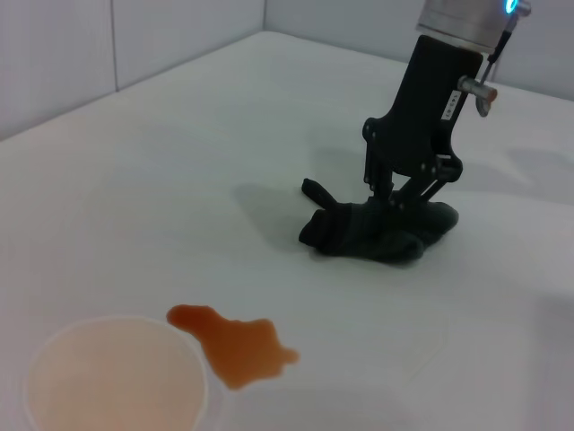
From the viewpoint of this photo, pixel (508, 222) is 506 mm away.
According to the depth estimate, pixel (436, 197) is 531 mm from the camera.
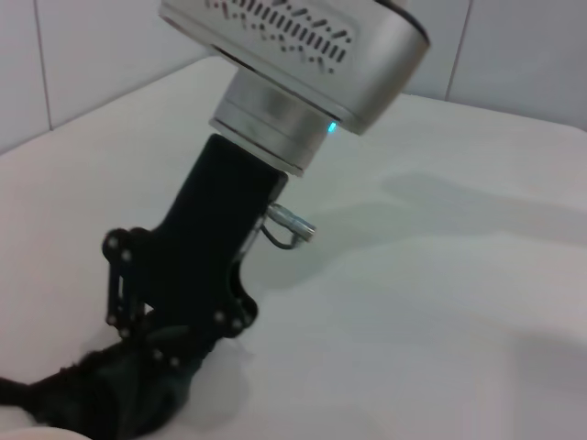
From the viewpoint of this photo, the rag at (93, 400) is 274 mm away.
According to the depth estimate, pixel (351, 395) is 344 mm from the camera.
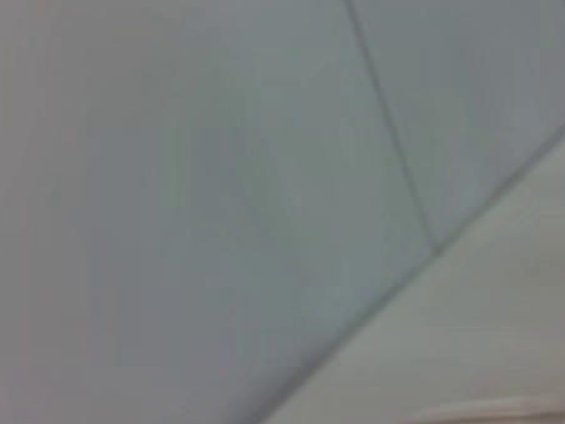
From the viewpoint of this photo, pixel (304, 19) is 548 mm away.
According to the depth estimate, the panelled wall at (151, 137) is 459 mm from the camera.
